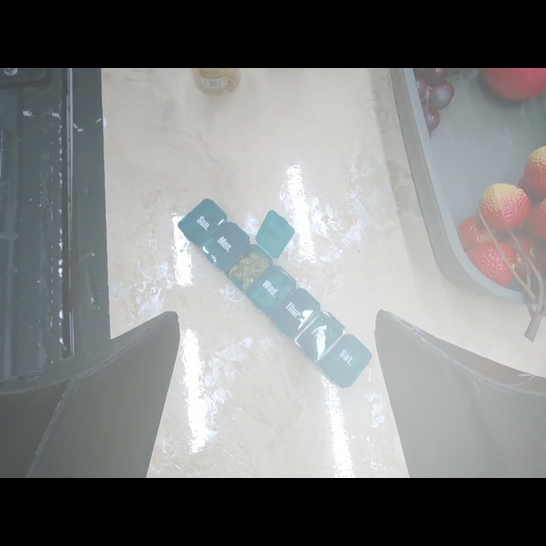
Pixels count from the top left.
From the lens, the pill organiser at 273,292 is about 287 mm away.
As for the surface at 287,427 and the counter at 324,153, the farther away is the counter at 324,153.
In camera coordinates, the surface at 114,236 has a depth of 322 mm.
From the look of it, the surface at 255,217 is 327 mm from the camera.
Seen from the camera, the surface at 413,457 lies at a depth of 108 mm.
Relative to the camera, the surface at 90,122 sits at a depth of 352 mm.
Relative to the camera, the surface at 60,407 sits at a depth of 68 mm.
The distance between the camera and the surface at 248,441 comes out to 282 mm.
